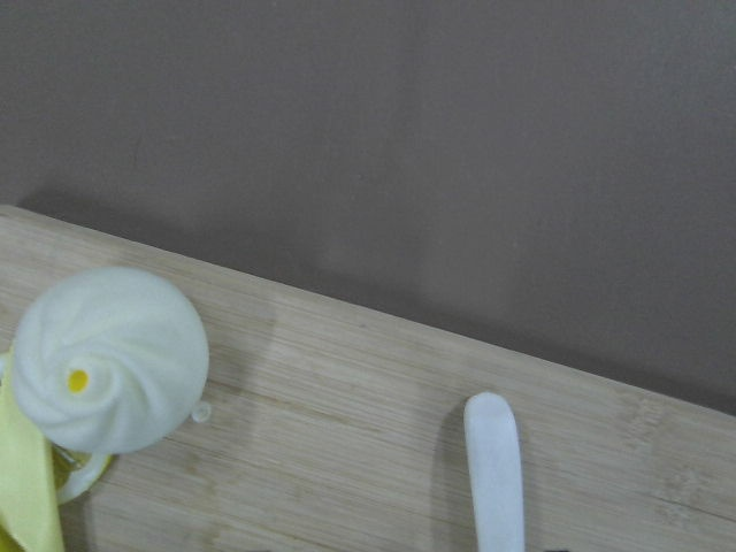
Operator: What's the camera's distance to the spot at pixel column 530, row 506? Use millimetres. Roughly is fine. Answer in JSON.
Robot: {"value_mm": 191}
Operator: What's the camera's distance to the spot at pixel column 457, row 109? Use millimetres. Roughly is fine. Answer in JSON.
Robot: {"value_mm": 193}
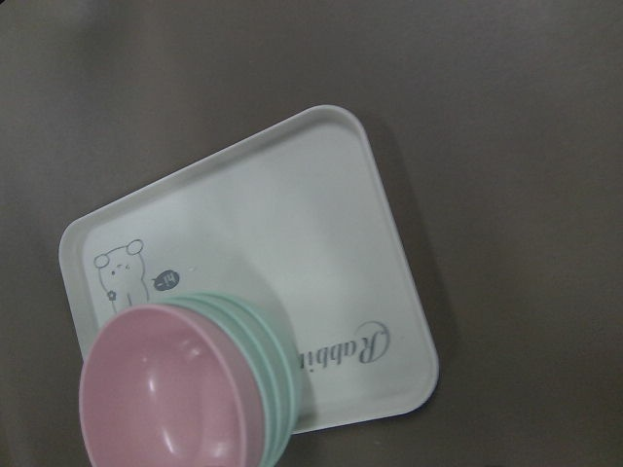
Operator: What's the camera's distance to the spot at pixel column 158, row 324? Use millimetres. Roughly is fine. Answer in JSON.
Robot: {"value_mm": 288}
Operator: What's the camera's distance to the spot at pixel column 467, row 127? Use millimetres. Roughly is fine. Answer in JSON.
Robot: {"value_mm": 291}
